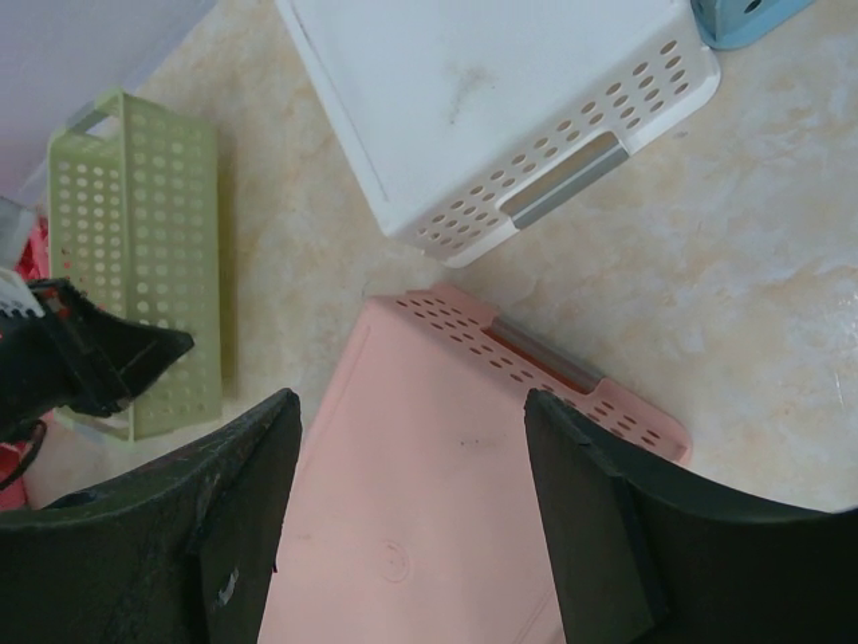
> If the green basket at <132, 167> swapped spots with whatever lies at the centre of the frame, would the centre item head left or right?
left
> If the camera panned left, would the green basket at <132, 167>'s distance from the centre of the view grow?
no
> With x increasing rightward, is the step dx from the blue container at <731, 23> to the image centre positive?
no
